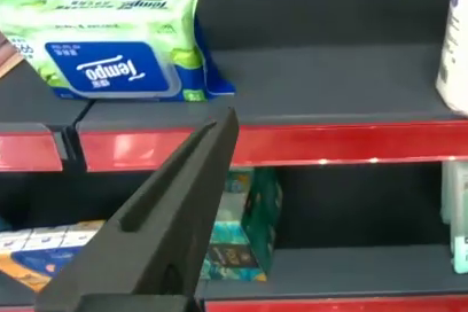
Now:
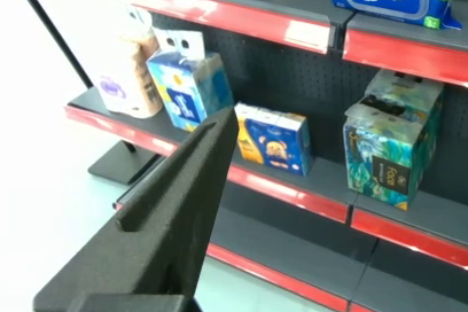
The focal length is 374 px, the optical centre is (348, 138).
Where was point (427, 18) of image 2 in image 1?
[186, 92]
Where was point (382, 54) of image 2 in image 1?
[138, 153]
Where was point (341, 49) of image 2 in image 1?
[82, 159]
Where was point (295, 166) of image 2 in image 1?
hidden
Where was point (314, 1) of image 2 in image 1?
[28, 98]
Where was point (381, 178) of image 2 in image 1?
[223, 260]
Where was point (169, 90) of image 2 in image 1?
out of view
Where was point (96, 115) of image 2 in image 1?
out of view
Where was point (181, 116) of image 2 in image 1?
out of view
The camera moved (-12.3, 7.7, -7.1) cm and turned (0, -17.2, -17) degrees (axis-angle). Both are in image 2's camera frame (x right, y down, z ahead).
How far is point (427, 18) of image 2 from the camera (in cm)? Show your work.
Match in image 1: (186, 92)
Lens distortion: small
Corrected for the turn = (186, 92) rotated by (0, 17.2, 17) degrees = (324, 69)
Disparity in x = 324 - 427 = -103 px
Pixels from centre = 324 - 348 = -24 px
Depth = (focal length * move right - pixels from centre * move ahead) / disparity = (374 * (-12.3) - (-24) * (-7.1)) / (-103) = (-4600.2 - 170.4) / (-103) = -4770.6 / (-103) = 46.3 cm
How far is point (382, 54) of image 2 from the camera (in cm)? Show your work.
Match in image 1: (138, 153)
Lens distortion: small
Corrected for the turn = (138, 153) rotated by (0, 17.2, 17) degrees = (270, 111)
Disparity in x = 270 - 382 = -112 px
Pixels from centre = 270 - 348 = -78 px
Depth = (focal length * move right - pixels from centre * move ahead) / disparity = (374 * (-12.3) - (-78) * (-7.1)) / (-112) = (-4600.2 - 553.8) / (-112) = -5154 / (-112) = 46.0 cm
